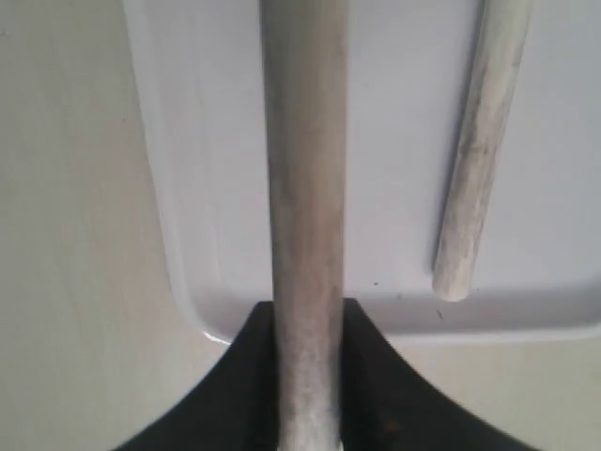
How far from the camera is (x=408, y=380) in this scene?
0.262ft

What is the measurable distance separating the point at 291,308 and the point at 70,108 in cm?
13.1

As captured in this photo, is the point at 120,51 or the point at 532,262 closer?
the point at 120,51

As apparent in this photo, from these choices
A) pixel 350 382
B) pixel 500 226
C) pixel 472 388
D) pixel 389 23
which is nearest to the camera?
pixel 350 382

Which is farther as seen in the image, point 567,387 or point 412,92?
point 567,387

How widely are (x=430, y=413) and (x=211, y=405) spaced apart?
33 millimetres

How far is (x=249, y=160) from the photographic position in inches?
7.05

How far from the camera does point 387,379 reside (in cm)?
8.0

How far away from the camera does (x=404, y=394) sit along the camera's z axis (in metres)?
0.075

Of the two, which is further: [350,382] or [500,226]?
[500,226]

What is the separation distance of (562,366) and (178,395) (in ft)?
0.592

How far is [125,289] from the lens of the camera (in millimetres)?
199

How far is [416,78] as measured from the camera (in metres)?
0.169

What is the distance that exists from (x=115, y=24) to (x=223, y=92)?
42 mm

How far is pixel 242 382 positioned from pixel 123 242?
0.129m

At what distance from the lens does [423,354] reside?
214 mm

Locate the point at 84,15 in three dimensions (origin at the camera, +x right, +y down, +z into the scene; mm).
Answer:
(-74, -66, 161)

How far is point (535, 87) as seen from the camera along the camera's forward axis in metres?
0.171

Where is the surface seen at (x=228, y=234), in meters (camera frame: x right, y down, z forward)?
(-0.029, 0.011, 0.190)

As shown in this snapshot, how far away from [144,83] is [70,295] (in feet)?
0.321

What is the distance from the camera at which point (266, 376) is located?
0.086 m

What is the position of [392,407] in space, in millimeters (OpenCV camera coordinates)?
(14, 30, 71)

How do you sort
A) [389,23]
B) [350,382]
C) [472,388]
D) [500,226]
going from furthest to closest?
[472,388] → [500,226] → [389,23] → [350,382]
